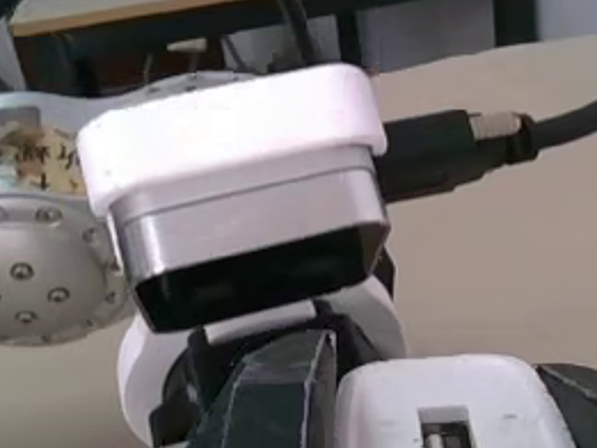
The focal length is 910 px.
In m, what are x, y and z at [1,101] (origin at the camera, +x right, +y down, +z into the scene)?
(-0.078, -0.032, 0.249)

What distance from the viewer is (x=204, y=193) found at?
13.2cm

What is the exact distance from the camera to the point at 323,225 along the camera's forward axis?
135mm

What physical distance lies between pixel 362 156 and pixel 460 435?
0.06m

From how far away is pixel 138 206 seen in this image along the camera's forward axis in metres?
0.13

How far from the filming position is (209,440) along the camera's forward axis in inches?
2.82

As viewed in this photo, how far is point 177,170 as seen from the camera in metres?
0.13

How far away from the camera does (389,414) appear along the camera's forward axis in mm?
84

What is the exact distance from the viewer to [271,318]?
180 mm

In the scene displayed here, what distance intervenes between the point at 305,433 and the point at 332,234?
6.7 cm

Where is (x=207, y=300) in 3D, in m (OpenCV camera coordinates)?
(-0.014, 0.012, 0.143)

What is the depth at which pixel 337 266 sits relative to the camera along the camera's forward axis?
0.475 feet

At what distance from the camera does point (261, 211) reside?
13.3cm

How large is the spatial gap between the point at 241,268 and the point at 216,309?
0.49 inches

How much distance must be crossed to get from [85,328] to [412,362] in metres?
0.18

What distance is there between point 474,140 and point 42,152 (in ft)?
0.41

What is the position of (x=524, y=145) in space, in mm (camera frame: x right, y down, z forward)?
(43, -15, 169)

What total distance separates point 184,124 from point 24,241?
11.6 centimetres
